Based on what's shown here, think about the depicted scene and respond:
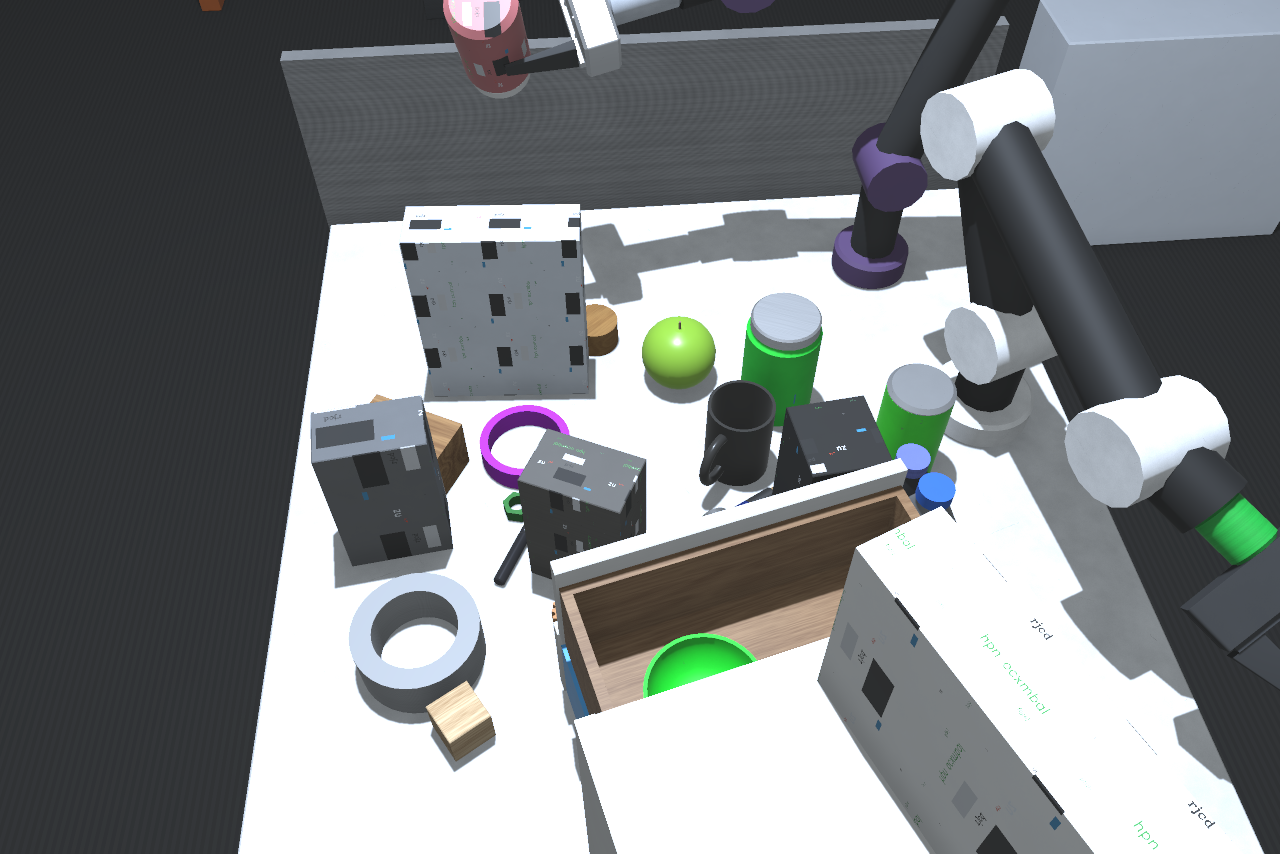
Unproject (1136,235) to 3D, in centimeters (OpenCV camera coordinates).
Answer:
(125.5, -48.4, 265.9)

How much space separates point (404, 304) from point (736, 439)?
0.464m

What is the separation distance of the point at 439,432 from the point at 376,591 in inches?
7.00

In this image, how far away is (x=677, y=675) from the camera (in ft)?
2.584

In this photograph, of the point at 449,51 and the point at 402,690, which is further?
the point at 449,51

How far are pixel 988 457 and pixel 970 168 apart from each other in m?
0.315

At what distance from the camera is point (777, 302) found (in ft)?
3.472

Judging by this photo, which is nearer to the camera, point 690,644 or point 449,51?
point 690,644

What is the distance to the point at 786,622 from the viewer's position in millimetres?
824

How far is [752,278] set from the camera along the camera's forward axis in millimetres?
1275

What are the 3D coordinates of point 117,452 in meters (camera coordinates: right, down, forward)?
(-1.120, 0.055, 2.255)

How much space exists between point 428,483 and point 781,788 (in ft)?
1.482

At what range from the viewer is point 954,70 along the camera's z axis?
1057 millimetres

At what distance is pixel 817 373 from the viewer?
117.6 centimetres

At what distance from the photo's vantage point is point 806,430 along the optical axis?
0.871 meters

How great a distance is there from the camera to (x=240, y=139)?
2.964 metres

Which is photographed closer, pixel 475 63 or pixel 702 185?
pixel 475 63
